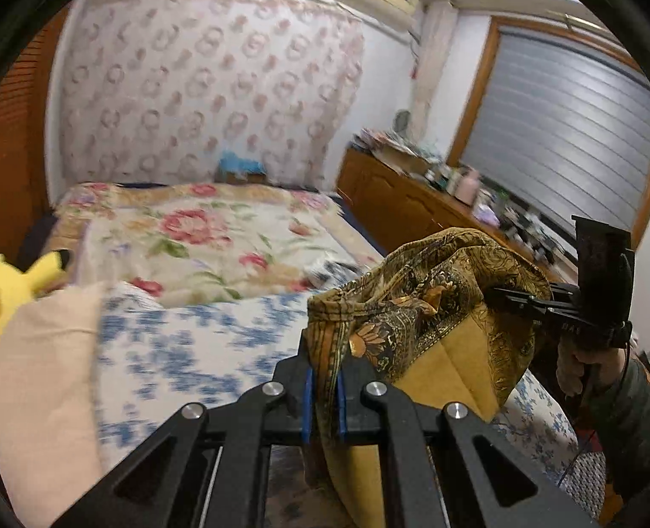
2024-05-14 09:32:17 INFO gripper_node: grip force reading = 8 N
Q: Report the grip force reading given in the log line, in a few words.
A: 8 N
Q: Find the depth of the small mustard-and-brown paisley garment at (429,310). Report lengths in m.
A: 0.180
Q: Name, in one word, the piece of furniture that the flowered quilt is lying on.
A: Bed
Q: I want to know how far the cluttered wooden dresser at (420,200) is from the camera. Report lengths in m.
A: 1.459
Q: What is the distance between the camera and the blue-and-white floral sheet at (190,348)? Report lengths in m.
A: 0.219
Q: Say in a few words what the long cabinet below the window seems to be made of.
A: Brown, varnished wood
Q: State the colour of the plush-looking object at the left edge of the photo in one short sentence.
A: It is yellow with a black tip.
